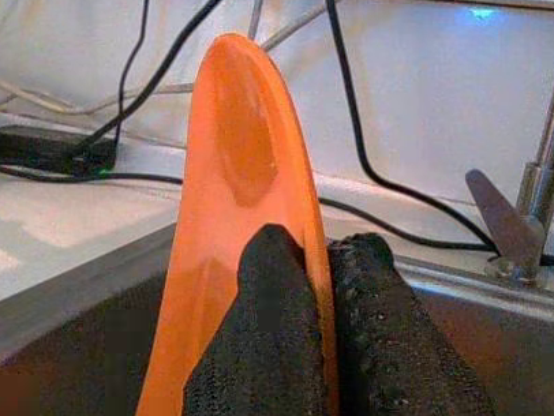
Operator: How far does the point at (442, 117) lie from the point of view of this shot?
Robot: 45.3 centimetres
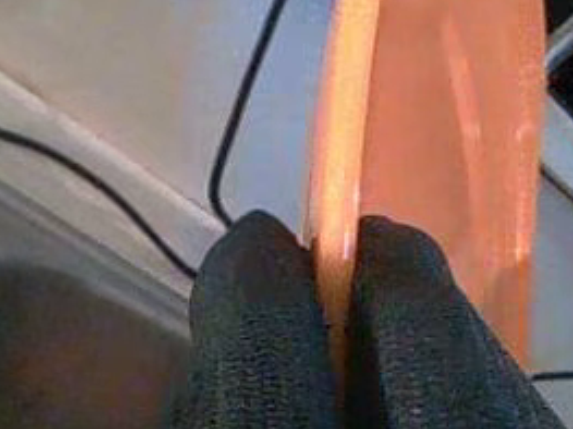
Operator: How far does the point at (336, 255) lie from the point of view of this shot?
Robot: 8.5 centimetres
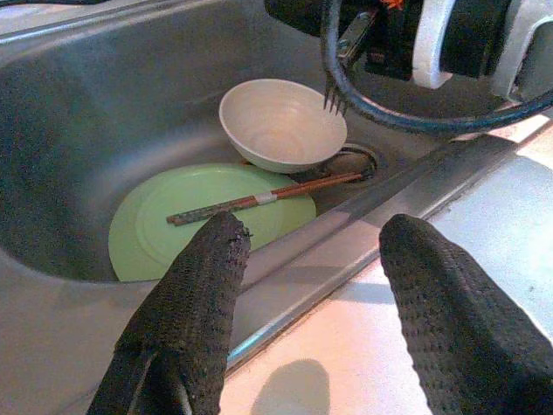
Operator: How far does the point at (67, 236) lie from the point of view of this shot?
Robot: 33.6 centimetres
